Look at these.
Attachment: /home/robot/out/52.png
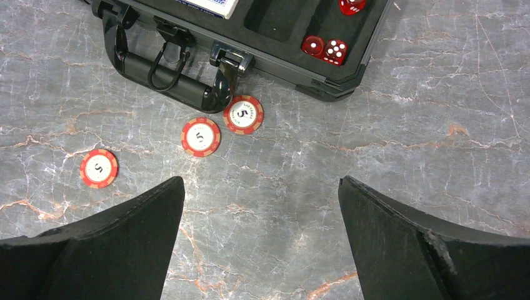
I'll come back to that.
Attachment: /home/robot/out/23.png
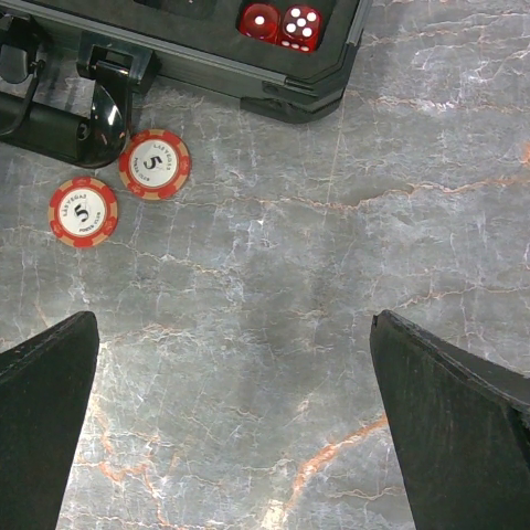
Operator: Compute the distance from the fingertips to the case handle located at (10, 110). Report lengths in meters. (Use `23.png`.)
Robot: Straight-line range from the fingertips to the case handle located at (10, 110): 0.184 meters.
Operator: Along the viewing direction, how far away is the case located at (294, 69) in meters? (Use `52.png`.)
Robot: The case located at (294, 69) sits 0.219 meters from the camera.
